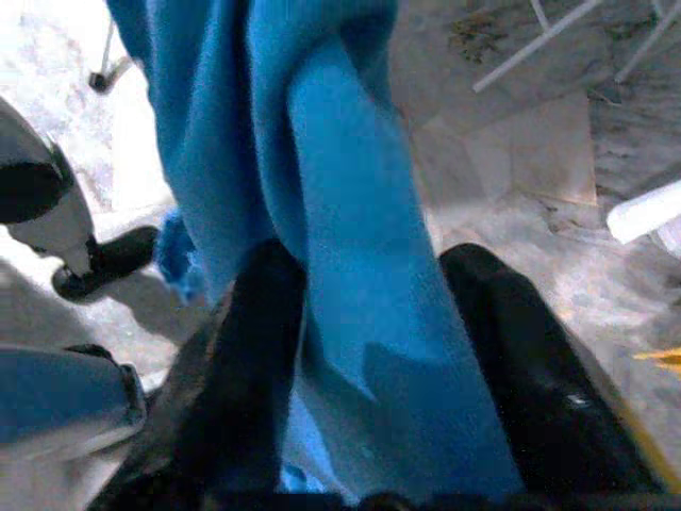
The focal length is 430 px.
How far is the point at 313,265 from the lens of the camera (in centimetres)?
7.4

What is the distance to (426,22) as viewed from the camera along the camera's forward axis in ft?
3.43

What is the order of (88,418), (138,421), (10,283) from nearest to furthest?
(88,418), (138,421), (10,283)

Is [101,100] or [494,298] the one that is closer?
[494,298]

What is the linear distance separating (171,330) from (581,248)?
82.4cm

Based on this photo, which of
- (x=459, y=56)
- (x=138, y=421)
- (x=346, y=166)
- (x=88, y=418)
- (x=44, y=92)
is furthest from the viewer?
(x=459, y=56)

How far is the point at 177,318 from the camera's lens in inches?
28.88

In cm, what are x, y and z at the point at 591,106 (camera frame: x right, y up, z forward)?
(60.6, 35.1, 103.0)

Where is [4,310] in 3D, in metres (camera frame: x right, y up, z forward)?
(-0.551, -0.095, 0.702)

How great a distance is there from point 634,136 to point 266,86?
3.971 feet

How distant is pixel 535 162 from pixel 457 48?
1.113 ft

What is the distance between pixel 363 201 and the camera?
6.8 cm

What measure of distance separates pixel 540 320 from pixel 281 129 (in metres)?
0.05

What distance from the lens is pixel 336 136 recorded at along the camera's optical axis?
0.07 m

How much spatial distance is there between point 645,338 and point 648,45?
64.7cm

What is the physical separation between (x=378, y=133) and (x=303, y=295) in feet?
0.11

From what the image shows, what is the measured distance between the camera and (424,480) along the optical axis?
0.210 feet

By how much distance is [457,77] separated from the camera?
100.3 centimetres

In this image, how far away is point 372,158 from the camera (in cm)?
6.8

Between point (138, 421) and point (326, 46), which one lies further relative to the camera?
point (138, 421)

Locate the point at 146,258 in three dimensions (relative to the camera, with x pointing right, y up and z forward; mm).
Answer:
(-334, -10, 737)

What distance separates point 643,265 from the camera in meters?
0.91
